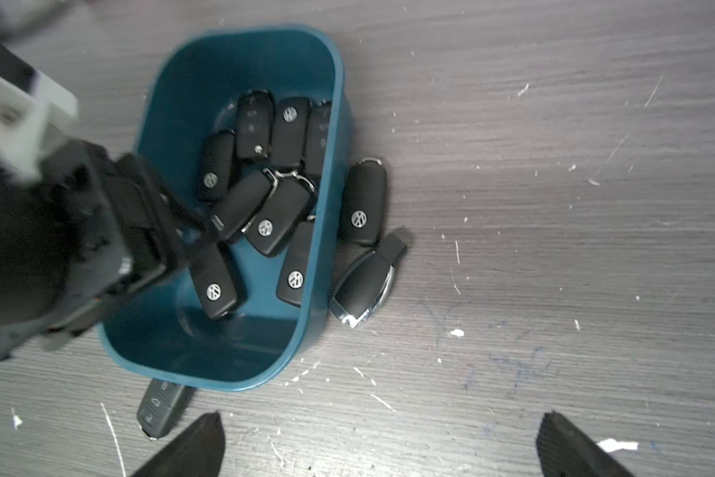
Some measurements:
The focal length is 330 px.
Q1. Could you estimate how far the chrome-edged fob is from the camera?
A) 248 millimetres
B) 426 millimetres
A1. A) 248 millimetres

Q2. From the jaws, how far left or right is the VW key?
A) right 25 millimetres
B) left 25 millimetres
A2. B) left 25 millimetres

Q3. How far do the fingertips need to slide left or right to match up with the chrome-edged fob?
A3. Left 20 millimetres.

Q4. Would the gripper still be short of the VW key after advancing 100 millimetres in the direction it points?
A) No
B) Yes
A4. B) Yes

